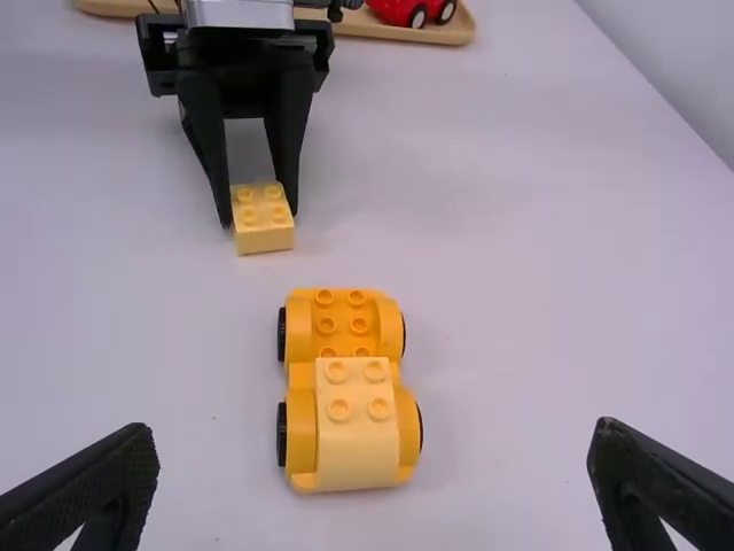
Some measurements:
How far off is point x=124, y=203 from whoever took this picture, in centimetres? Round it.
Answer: 26 centimetres or so.
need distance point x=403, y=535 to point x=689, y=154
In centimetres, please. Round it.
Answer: Estimated: 44 centimetres.
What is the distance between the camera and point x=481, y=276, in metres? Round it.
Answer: The depth is 0.28 metres.
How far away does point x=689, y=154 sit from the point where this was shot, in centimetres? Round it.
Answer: 42 centimetres.
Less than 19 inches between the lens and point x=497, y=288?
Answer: yes
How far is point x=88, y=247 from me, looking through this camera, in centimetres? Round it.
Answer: Point x=88, y=247 sits about 24 centimetres away.
